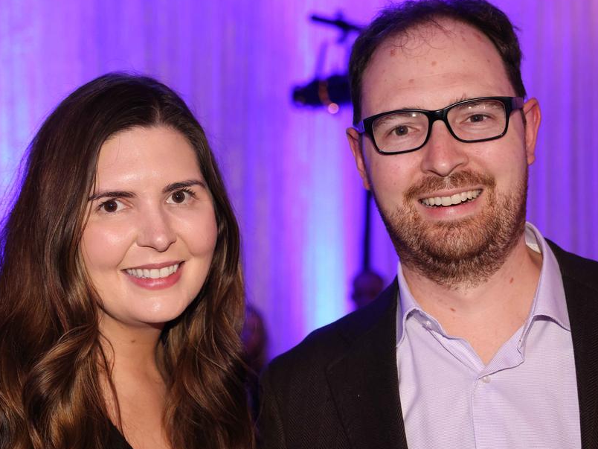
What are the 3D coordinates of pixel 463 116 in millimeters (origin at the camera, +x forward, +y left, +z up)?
(2019, -428, 280)

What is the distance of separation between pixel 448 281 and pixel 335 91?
12.8ft

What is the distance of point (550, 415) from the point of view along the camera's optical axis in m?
1.86

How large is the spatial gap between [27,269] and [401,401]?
1.02 meters

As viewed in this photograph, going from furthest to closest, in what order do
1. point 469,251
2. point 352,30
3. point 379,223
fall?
point 379,223, point 352,30, point 469,251

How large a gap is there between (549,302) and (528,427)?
0.33 meters

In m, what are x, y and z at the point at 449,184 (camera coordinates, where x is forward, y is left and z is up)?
(1.96, -0.38, 0.10)

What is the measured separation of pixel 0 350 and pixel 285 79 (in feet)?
16.2

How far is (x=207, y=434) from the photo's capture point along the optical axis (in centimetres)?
215

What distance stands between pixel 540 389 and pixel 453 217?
1.54 ft

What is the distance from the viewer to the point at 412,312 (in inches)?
82.8

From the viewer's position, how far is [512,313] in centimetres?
204

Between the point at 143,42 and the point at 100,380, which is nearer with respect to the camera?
the point at 100,380

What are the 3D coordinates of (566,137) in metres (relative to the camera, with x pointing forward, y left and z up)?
(7.40, -2.54, 0.83)

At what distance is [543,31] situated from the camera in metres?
7.39

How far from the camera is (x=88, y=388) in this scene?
2.00 metres

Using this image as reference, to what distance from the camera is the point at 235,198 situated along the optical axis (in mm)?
6384

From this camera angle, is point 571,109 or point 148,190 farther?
point 571,109

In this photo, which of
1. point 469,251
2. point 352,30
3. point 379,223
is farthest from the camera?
point 379,223

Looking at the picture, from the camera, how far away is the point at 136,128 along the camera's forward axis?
205 cm

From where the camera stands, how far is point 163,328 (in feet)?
7.59

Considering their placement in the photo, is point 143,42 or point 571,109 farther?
point 571,109

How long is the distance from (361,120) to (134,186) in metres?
0.66
